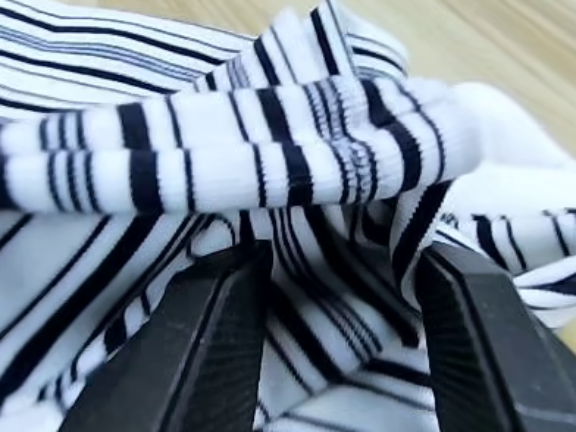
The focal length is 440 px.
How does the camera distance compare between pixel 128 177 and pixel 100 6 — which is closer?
pixel 128 177

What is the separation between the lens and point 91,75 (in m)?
0.16

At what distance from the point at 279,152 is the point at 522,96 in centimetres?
15.0

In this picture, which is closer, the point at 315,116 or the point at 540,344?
the point at 540,344

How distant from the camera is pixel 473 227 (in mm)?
111

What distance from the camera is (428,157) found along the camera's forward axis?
0.07m

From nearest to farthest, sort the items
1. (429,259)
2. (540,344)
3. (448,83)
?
1. (540,344)
2. (429,259)
3. (448,83)

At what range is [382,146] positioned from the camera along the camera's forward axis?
0.234ft

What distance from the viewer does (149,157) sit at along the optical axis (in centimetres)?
7.5

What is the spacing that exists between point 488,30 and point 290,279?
0.18 meters

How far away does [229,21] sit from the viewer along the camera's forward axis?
196 mm

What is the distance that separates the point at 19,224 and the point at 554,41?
9.12 inches

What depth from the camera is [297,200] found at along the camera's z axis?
7.2cm

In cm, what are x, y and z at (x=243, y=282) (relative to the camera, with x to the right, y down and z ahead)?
(-0.8, 1.2, 7.9)

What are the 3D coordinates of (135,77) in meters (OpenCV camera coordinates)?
(-0.051, -0.047, 0.162)

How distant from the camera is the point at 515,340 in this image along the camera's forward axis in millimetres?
57

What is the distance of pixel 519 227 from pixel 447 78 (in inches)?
3.73
